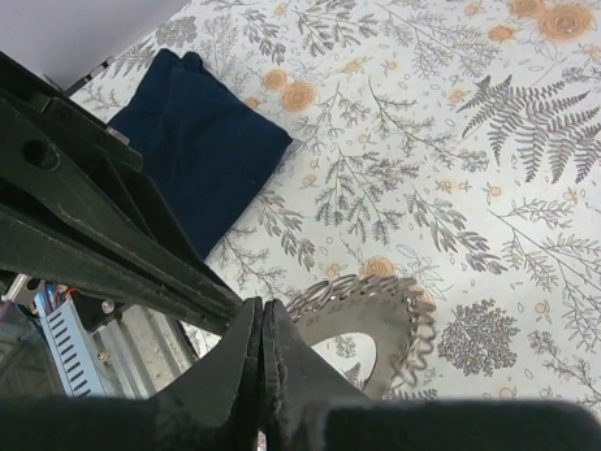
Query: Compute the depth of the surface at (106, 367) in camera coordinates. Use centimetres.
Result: 49 cm, roughly.
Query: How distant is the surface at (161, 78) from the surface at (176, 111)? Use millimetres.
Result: roughly 59 mm
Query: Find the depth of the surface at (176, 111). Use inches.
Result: It's 21 in away.
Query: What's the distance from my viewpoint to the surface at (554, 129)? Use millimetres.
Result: I'd say 461 mm.
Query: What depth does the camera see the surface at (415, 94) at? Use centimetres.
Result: Estimated at 52 cm.
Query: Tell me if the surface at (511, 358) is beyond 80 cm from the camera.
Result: no
